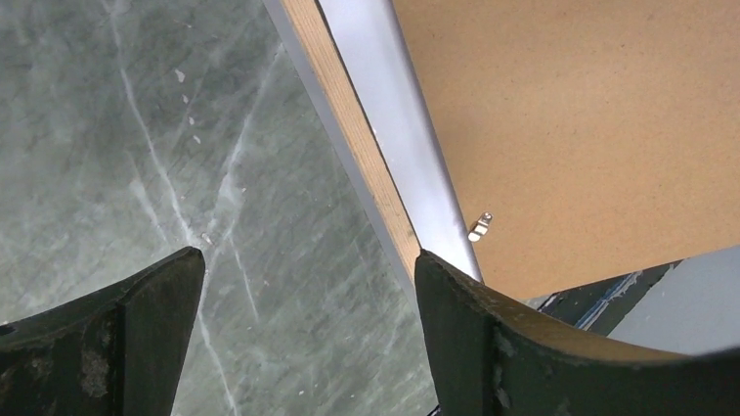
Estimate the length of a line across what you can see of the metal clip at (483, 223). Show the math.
True size ≈ 2.3 cm
Edge pixels: (470, 240), (491, 214)
Size in pixels = √((491 − 470)² + (240 − 214)²) = 33 px
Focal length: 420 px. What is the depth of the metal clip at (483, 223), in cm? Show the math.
Distance = focal length × true size / size in pixels = 420 × 2.3 / 33 = 29.3 cm
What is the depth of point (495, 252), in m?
0.292
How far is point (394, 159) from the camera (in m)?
0.259
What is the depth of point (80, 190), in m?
0.188
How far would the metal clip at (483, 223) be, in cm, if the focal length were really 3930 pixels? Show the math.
Distance = focal length × true size / size in pixels = 3930 × 2.3 / 33 = 273.9 cm
